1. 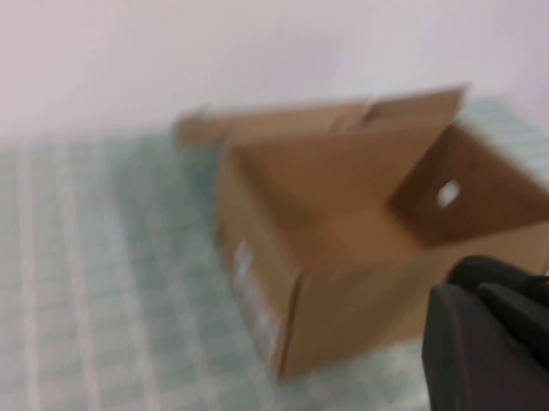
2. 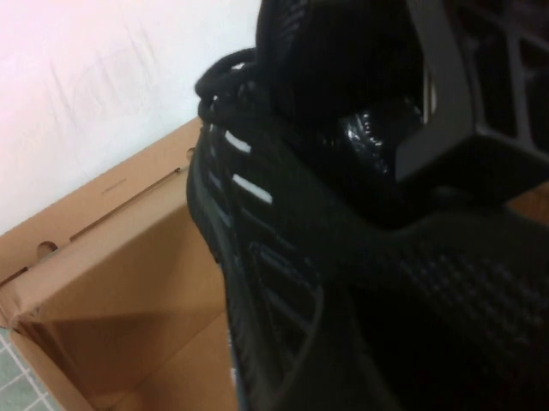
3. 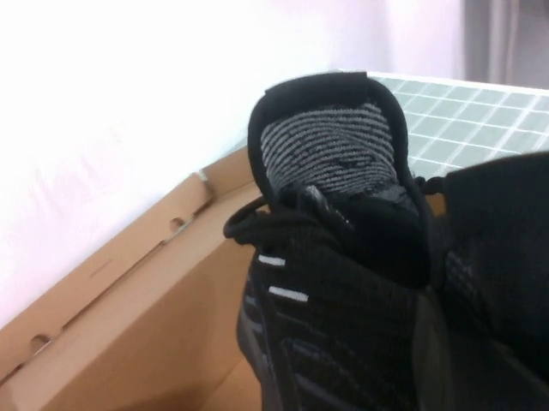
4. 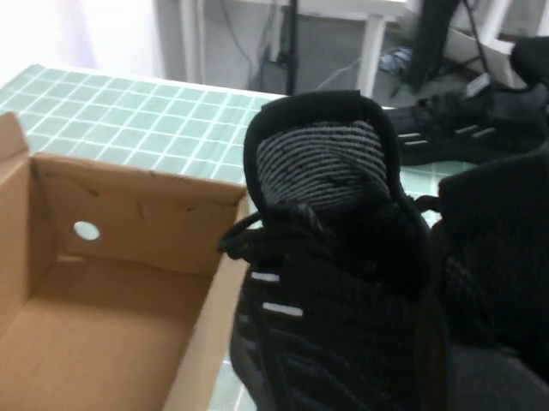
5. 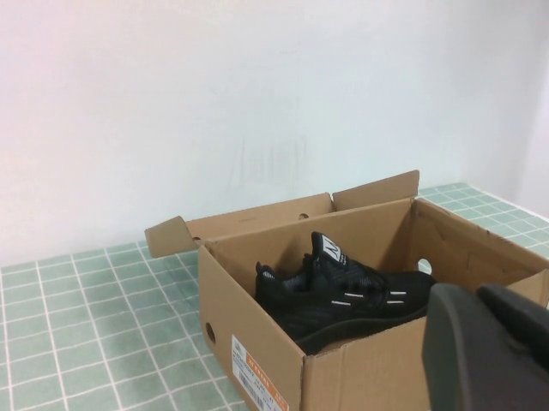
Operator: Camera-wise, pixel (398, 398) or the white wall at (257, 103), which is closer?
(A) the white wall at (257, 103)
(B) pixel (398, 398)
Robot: B
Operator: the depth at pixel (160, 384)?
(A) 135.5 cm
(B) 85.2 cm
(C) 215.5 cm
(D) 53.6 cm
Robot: D
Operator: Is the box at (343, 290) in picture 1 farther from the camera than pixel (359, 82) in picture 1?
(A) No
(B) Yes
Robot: A
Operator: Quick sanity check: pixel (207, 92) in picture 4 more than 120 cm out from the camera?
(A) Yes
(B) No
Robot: B
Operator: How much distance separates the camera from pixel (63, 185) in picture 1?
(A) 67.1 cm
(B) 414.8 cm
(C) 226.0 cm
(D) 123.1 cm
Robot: A
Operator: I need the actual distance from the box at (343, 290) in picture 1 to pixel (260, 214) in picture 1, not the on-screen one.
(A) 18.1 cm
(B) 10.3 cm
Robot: B
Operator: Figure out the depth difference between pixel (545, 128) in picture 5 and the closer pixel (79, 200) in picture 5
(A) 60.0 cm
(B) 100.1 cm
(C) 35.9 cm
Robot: C
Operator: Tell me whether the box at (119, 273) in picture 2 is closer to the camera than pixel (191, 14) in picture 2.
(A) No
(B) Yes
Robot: B
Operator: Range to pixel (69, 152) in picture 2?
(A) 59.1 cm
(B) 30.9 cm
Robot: A
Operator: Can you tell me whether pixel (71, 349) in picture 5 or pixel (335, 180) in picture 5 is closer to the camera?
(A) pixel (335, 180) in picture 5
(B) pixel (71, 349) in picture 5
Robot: B
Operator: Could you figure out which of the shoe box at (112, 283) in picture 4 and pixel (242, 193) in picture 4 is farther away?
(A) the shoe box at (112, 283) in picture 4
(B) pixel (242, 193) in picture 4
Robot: A
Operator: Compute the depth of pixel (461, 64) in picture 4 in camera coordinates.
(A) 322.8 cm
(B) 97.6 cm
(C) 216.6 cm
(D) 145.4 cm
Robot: C
